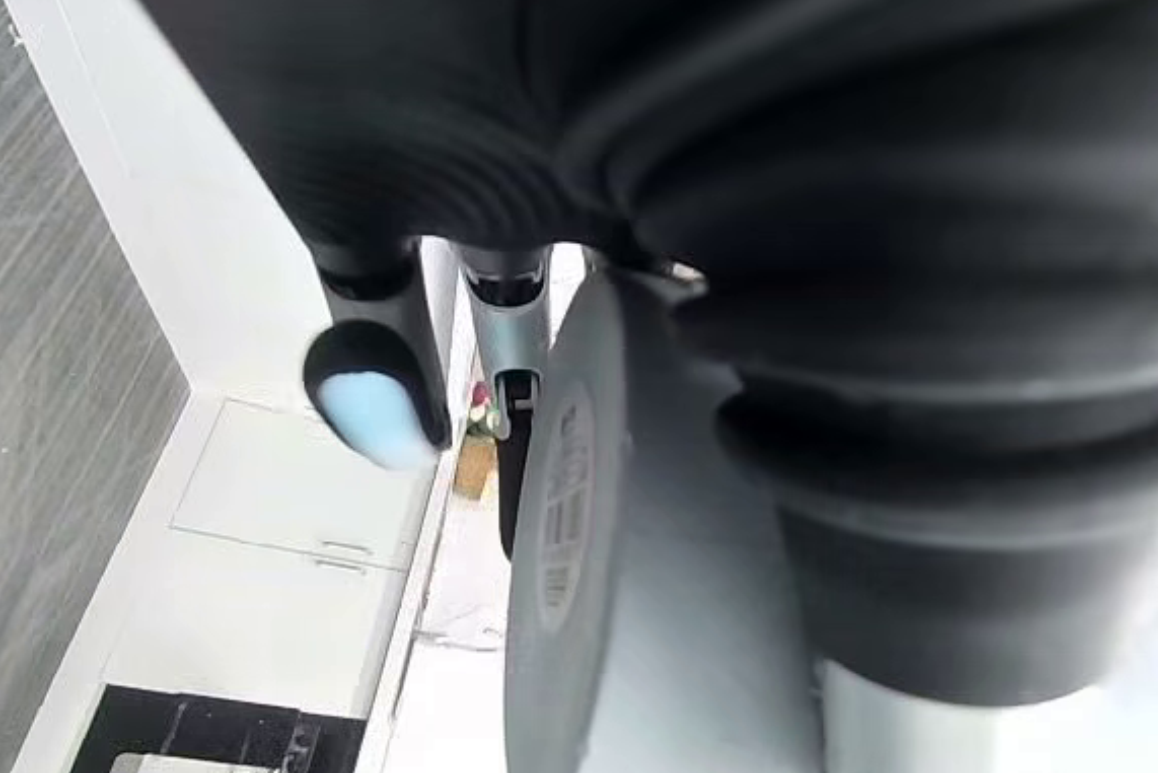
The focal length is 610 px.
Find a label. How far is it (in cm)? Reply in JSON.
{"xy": [568, 471], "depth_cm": 9.4}
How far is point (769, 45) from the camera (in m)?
0.048
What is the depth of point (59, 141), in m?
1.071
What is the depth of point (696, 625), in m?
0.075
